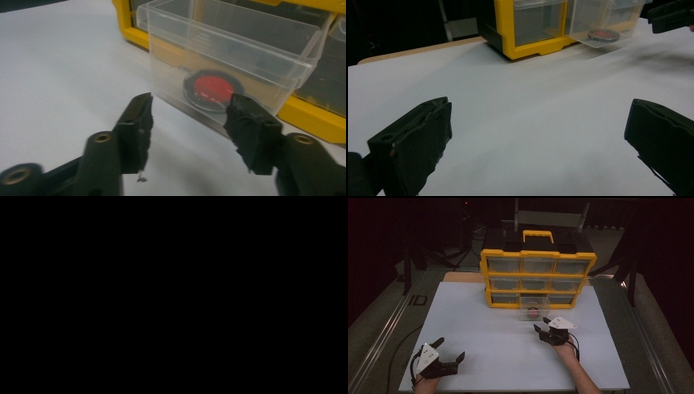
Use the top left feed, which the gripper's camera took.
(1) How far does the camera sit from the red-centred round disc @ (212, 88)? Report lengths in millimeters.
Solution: about 141 millimeters
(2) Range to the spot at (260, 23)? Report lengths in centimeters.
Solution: about 15.6 centimeters
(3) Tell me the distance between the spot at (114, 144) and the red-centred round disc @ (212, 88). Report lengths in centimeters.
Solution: about 9.6 centimeters
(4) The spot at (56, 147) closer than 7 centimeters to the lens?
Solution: no
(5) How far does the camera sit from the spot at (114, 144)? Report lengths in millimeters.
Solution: about 65 millimeters
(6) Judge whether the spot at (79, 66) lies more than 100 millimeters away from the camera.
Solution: yes
